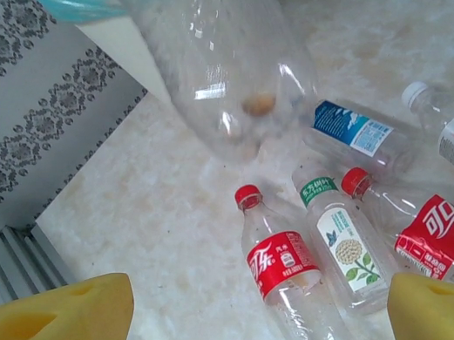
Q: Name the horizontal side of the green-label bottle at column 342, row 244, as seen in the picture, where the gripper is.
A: Left.
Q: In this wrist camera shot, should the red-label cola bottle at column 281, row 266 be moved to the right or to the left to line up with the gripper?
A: Left.
